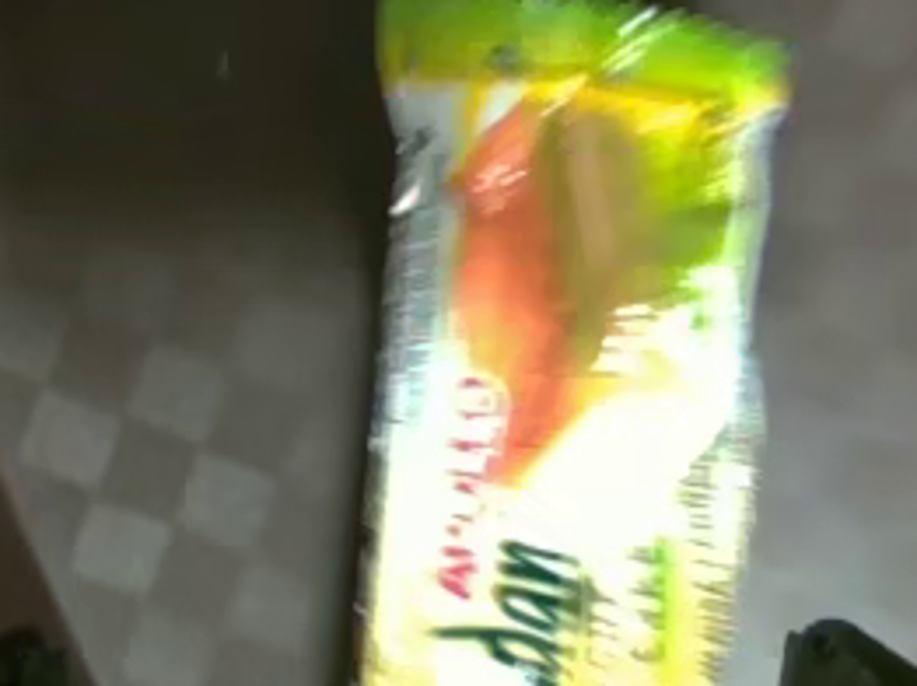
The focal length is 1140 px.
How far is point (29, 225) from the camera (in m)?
0.16
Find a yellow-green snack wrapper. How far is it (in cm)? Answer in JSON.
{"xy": [586, 106], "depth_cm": 14.7}
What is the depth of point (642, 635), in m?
0.15
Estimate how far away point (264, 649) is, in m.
0.17
